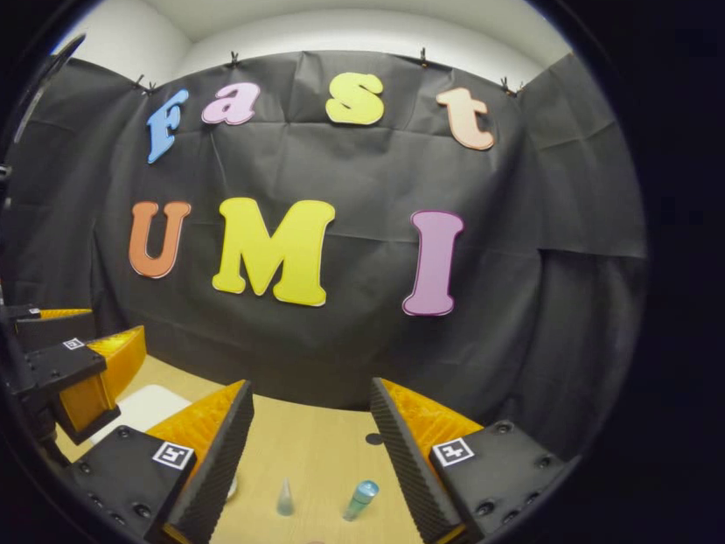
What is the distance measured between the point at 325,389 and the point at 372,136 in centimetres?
86.5

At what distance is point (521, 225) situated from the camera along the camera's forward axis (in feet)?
2.747

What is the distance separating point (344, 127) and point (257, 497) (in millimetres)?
1093

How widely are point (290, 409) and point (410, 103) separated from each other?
115.3 centimetres

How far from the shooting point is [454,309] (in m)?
0.791

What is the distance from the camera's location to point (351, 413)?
80.8 cm

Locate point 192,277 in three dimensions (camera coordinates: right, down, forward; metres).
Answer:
(-0.531, 0.015, 0.793)

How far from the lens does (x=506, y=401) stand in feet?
2.885

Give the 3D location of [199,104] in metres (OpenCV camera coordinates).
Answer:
(-0.582, -0.766, 0.807)

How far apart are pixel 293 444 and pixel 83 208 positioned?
135.1 centimetres

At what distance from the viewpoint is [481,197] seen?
78.1 centimetres

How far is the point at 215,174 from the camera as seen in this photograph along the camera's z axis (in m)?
0.789

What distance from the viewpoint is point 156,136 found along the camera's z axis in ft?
2.729

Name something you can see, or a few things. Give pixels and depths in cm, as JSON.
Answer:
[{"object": "teal tube", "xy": [360, 499], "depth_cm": 31.7}, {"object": "suitcase", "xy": [141, 406], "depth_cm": 53.1}, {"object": "table", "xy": [311, 452], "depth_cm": 57.5}, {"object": "pale cone-shaped bottle", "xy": [285, 498], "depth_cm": 31.8}]

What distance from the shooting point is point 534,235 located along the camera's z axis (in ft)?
2.785
